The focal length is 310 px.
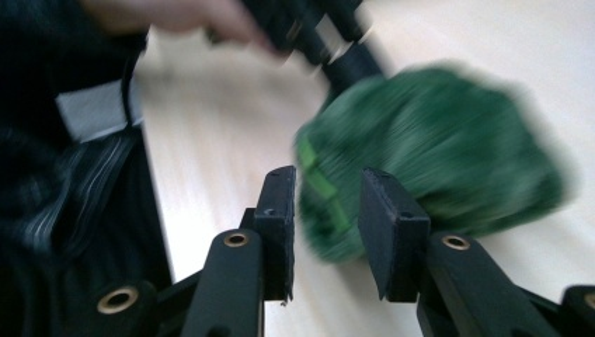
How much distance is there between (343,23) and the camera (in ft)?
0.643

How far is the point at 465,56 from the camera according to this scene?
287 millimetres

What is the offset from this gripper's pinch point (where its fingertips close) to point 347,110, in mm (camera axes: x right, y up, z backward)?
(16, 36, -41)

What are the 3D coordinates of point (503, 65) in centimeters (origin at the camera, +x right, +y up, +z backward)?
(18.6, 9.3, -27.4)

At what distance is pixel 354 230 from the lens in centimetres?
13.8

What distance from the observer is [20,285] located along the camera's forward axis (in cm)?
23.7

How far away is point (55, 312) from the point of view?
0.236 m

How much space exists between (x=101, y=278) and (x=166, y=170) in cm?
11.7

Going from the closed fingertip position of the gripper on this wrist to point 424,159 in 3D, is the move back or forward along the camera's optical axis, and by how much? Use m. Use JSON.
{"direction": "forward", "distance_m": 0.026}

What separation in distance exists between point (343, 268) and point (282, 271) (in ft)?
0.371

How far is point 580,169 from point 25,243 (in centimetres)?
42.4

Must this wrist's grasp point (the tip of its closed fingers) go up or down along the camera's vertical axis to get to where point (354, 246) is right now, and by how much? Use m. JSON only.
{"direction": "down", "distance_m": 0.029}

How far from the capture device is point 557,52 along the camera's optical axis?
277mm

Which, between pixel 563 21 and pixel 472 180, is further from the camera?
pixel 563 21

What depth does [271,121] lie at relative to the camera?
10.20 inches

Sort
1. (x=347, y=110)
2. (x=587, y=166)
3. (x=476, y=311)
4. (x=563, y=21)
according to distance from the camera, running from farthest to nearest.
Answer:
(x=563, y=21)
(x=587, y=166)
(x=347, y=110)
(x=476, y=311)

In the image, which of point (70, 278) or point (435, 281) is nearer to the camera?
point (435, 281)

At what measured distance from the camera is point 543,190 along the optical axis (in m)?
0.152

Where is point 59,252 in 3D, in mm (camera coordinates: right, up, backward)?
(-206, -73, -262)

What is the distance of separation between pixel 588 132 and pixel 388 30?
0.652 feet

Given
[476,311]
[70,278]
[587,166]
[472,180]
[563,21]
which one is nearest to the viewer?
[476,311]

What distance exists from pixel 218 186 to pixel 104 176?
15.2 cm

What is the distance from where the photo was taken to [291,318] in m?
0.165

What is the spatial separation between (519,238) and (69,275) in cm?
33.7

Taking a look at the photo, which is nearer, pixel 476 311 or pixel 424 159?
pixel 476 311

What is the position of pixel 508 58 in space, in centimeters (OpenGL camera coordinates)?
(19.5, 10.1, -27.8)

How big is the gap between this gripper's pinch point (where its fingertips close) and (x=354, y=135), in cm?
5.0
